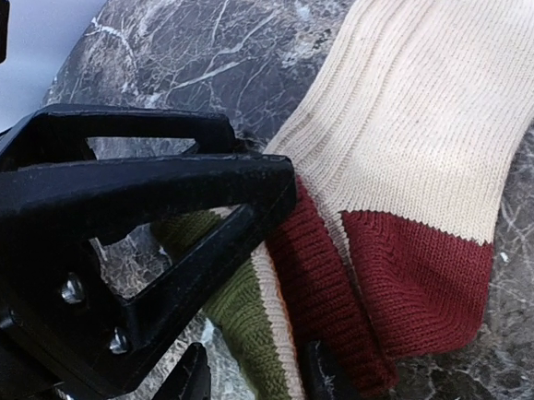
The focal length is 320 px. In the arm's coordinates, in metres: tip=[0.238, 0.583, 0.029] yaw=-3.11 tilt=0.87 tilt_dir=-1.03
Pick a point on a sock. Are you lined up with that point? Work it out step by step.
Sock: pixel (413, 117)
Spot straight below the gripper: (255, 372)
Gap right in the picture ≈ 0.057 m
Gap up in the picture ≈ 0.078 m
Picture right, in the arm's axes = (cos(yaw), sin(yaw)) = (cos(-3.11), sin(-3.11)) = (-1.000, -0.032)
Picture up, in the arm's axes = (-sin(yaw), cos(yaw)) = (0.032, -1.000)
Move = gap right × picture right + gap up × picture up = 0.057 × (-1.000, -0.032) + 0.078 × (0.032, -1.000) = (-0.055, -0.080) m
New position = tip + move = (0.238, 0.583) + (-0.055, -0.080) = (0.183, 0.503) m
Distance to move = √((-0.055)² + (-0.080)²) = 0.097 m
Lined up (within 0.02 m)? 0.097 ≥ 0.02, so no
